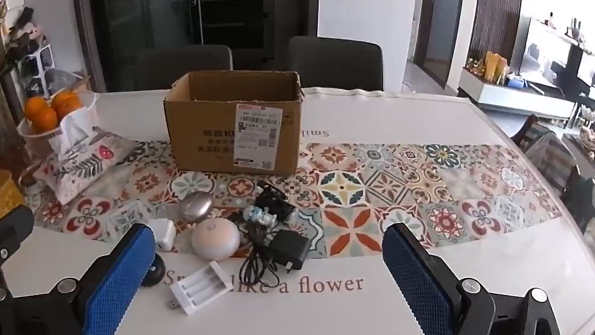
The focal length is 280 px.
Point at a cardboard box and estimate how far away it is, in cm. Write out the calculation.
Pixel: (235, 122)
Opposite edges: (166, 119), (300, 124)
Apparent size = sqrt((300 - 166)^2 + (124 - 119)^2) = 134 px
True size ≈ 23.3 cm
Distance = focal length * true size / apparent size = 280 * 23.3 / 134 = 48.7 cm
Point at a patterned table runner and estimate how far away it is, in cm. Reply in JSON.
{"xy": [456, 193], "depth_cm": 47.8}
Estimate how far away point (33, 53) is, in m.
1.364
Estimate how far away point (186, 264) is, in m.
0.377
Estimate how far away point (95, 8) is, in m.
1.525
